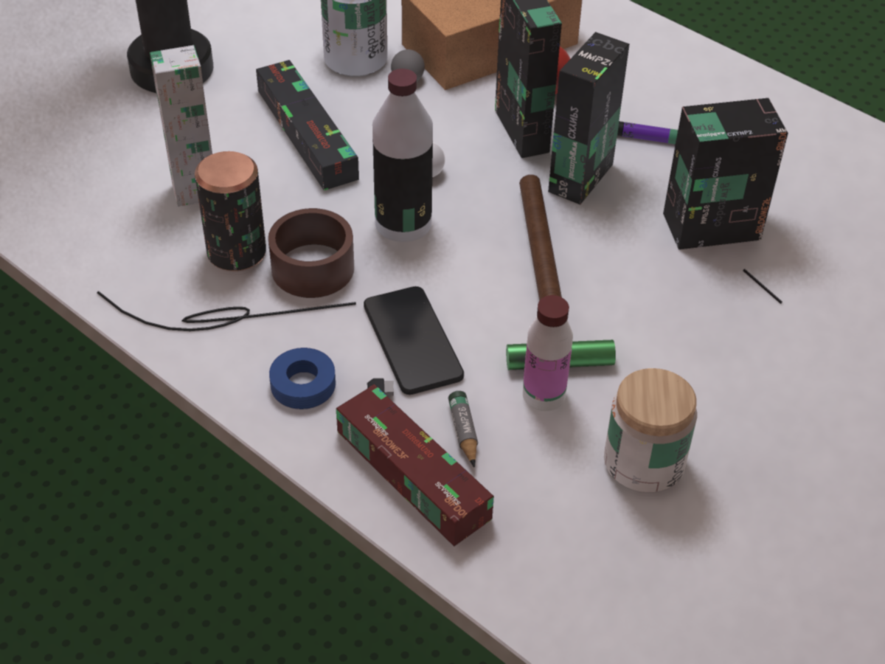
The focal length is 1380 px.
Guess how far the box at (414, 465) is from the lens. Report lengths in centimeters. A rough figure will do. Write numbers in words. -> One hundred twenty-nine centimetres.
Guess how far the jar at (650, 430) is from the lens. Report lengths in centimeters. A rough figure will do. Write numbers in words. -> One hundred twenty-five centimetres.
Guess how far the marker at (464, 424) is from the lens. Report lengths in centimeters. A rough figure will do. Write numbers in words. -> One hundred thirty-five centimetres.
Guess how far pixel (200, 634) is from the lens. Report lengths in centimeters. A rough figure will do. Write numbers in words. -> Two hundred centimetres.
Guess how far pixel (425, 442) is from the lens. Report lengths in centimeters. A rough figure will do. Write numbers in words. -> One hundred thirty-one centimetres.
